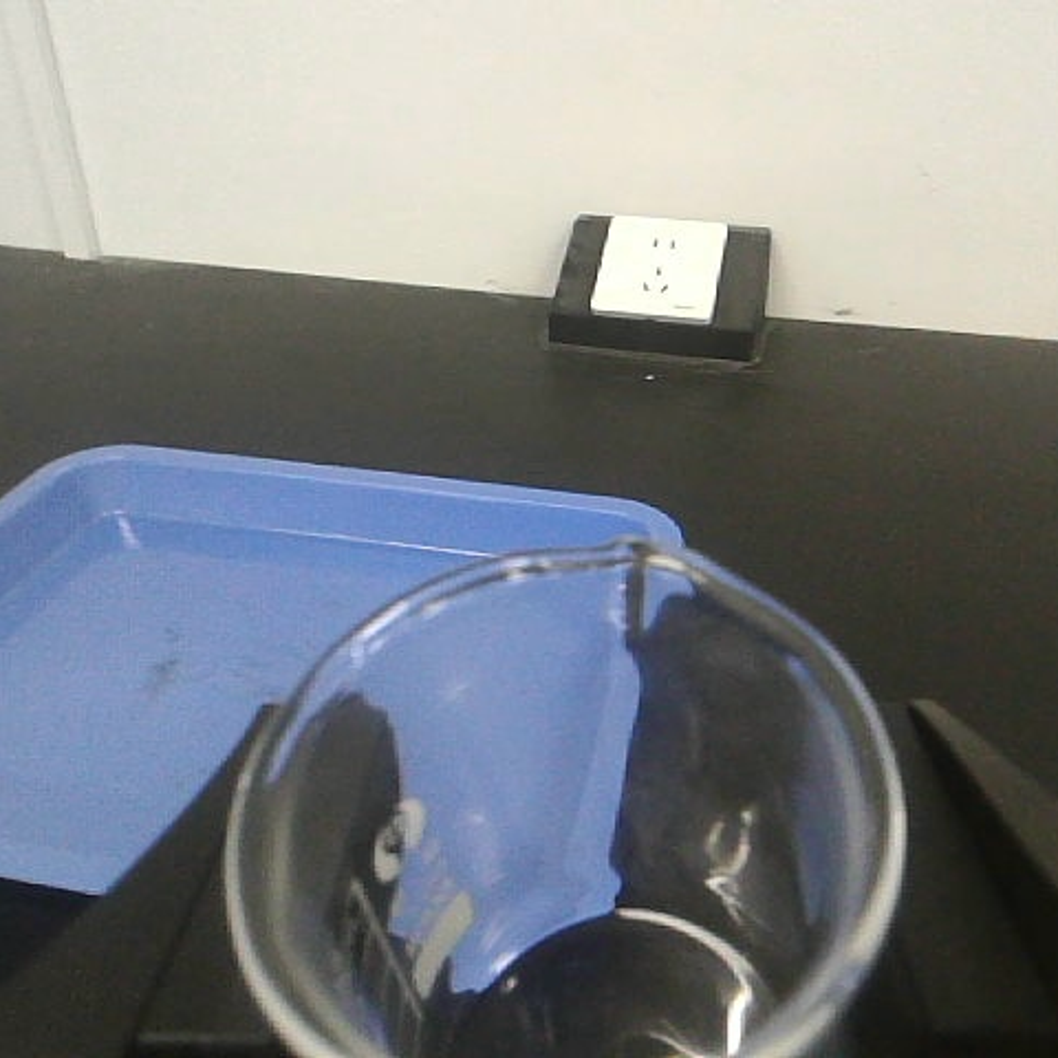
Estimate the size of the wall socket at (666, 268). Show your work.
True span ≈ 8.7 cm
Endpoints: (599, 262), (720, 274)
Apparent span = √((720 - 599)² + (274 - 262)²) = 122 px
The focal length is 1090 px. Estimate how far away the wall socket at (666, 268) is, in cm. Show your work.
Depth = focal length × true span / apparent span = 1090 × 8.7 / 122 = 77.7 cm
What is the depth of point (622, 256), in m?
0.788
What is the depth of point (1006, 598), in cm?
52.1
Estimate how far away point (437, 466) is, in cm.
62.4
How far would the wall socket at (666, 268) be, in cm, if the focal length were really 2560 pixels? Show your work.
Depth = focal length × true span / apparent span = 2560 × 8.7 / 122 = 182.6 cm
